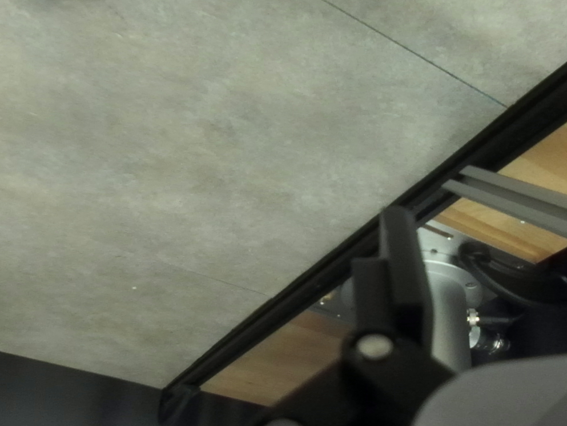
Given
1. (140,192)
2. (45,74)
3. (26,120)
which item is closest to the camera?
(45,74)

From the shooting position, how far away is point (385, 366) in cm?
10.0

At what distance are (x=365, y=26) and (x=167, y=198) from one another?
0.220 meters

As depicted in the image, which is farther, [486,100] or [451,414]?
[486,100]

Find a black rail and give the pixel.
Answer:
(548, 99)

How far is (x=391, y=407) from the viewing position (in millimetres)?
94

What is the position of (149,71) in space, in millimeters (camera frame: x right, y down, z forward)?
(-77, -82, 373)

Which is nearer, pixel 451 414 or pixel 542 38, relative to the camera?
pixel 451 414

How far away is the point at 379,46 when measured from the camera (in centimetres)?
33.1

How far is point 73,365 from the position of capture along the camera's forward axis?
803 mm

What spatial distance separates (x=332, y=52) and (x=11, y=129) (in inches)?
8.99

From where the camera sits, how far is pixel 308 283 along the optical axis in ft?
1.766

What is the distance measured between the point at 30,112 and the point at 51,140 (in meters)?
0.028

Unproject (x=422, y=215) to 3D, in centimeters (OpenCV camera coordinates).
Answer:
(10.0, 0.2, 43.4)

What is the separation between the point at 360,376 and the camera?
100 mm

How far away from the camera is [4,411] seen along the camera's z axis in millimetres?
773

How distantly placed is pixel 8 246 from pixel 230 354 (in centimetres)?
24.2

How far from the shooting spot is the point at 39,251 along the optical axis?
0.566 meters
